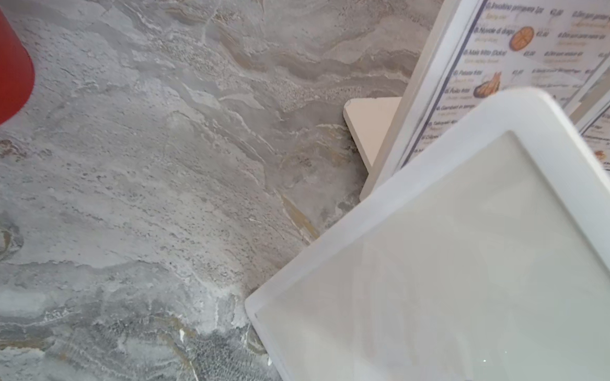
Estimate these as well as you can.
Out of the spot at (x=358, y=262) and the spot at (x=243, y=48), which one is the farther away? Tell me briefly.
=> Looks like the spot at (x=243, y=48).
How far off is the spot at (x=302, y=104) from whoever took this picture? No need to be exact. Tell me briefly.
=> Close to 326 mm.
Pick the farther one: the spot at (x=596, y=150) or the spot at (x=559, y=281). Tell me briefly.
=> The spot at (x=596, y=150) is further away.
Which is further off, the spot at (x=263, y=27) or the spot at (x=104, y=107)? Tell me briefly.
=> The spot at (x=263, y=27).
